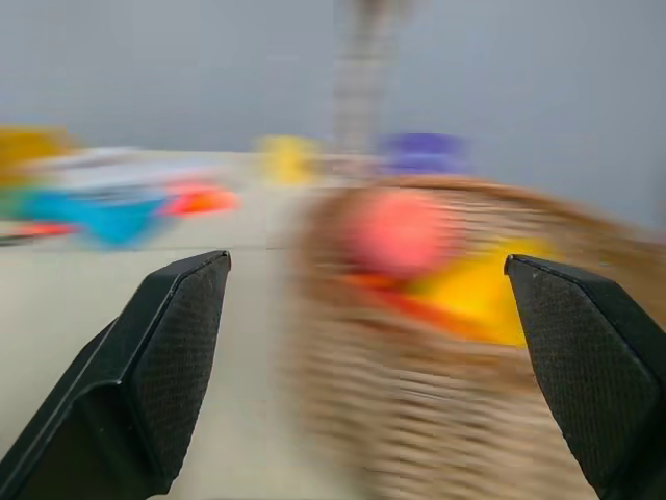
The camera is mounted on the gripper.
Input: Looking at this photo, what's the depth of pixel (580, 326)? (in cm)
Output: 7.2 centimeters.
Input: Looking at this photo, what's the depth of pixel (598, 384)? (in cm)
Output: 6.7 centimeters.
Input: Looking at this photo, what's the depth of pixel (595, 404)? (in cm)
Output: 6.8 centimeters.
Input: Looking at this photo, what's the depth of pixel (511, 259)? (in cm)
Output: 10.2 centimeters.
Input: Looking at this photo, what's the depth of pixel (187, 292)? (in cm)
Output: 7.4 centimeters.
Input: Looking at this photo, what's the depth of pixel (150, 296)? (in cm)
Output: 6.9 centimeters.
